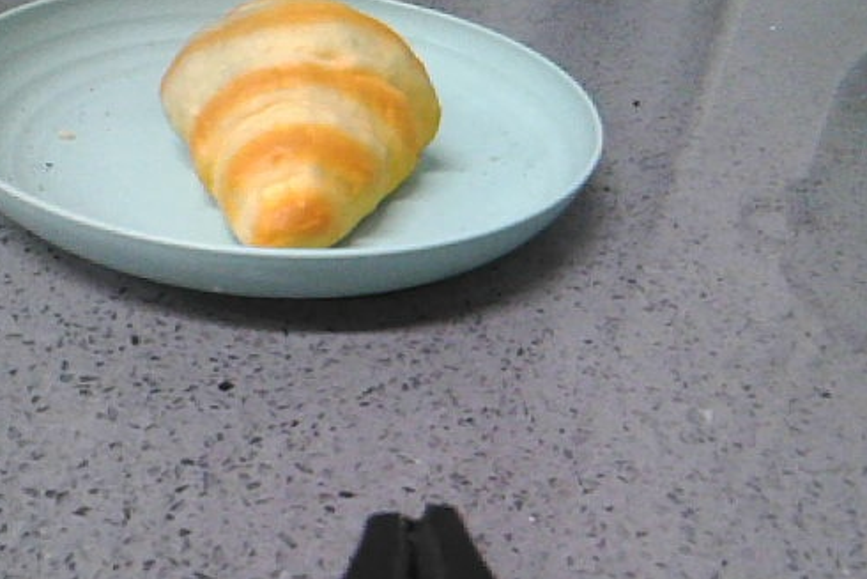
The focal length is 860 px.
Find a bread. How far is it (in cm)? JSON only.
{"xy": [301, 115], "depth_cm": 23.3}
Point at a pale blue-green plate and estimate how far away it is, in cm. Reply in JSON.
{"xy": [46, 92], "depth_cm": 29.3}
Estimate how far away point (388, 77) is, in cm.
25.5
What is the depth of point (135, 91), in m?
0.309
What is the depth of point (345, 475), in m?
0.181
